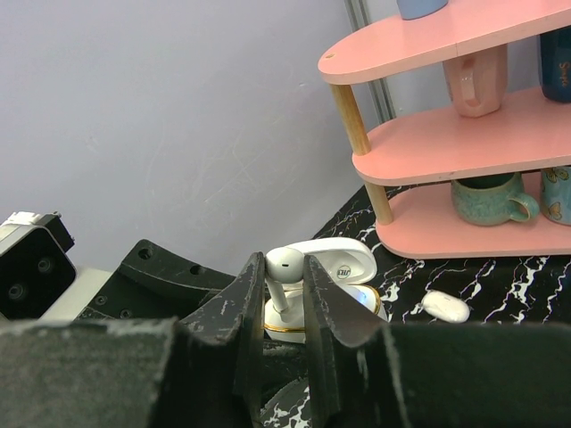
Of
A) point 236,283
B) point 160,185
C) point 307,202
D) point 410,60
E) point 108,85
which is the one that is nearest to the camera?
point 236,283

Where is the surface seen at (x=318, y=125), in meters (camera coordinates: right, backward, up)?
(0.063, -0.761, 0.201)

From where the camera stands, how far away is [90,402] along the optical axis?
3.0cm

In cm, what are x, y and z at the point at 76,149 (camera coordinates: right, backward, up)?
(-31.0, -50.4, 10.0)

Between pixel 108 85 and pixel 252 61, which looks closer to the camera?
pixel 108 85

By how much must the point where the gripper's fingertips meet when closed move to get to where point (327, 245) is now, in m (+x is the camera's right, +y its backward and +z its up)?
(0.019, -0.006, 0.007)

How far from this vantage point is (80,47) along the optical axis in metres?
0.474

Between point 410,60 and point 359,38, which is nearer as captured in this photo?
point 410,60

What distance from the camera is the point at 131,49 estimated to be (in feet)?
1.676

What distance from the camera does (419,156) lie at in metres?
0.517

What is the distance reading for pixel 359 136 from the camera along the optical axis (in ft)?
1.839

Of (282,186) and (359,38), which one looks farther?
(282,186)

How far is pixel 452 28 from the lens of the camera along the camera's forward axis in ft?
1.281

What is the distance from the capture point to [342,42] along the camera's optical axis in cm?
51.9

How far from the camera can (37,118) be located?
0.467 meters

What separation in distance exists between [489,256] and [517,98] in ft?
0.806

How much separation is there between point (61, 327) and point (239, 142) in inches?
25.45

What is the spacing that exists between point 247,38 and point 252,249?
0.406 meters

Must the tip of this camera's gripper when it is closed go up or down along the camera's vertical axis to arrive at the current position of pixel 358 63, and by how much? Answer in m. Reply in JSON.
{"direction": "up", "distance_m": 0.210}

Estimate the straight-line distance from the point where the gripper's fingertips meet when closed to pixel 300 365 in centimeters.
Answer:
4.5

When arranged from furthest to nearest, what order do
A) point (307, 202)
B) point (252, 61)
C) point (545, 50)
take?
point (307, 202)
point (252, 61)
point (545, 50)

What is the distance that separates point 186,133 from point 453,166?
0.424m

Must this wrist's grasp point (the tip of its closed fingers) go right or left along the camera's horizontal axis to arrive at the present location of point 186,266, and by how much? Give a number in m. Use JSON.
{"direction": "left", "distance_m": 0.057}

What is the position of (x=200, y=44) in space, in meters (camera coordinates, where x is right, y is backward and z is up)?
(-0.145, -0.568, 0.284)

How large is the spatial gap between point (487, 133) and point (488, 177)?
0.077 metres

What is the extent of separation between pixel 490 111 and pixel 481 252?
219 mm

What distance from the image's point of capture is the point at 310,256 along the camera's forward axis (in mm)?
144
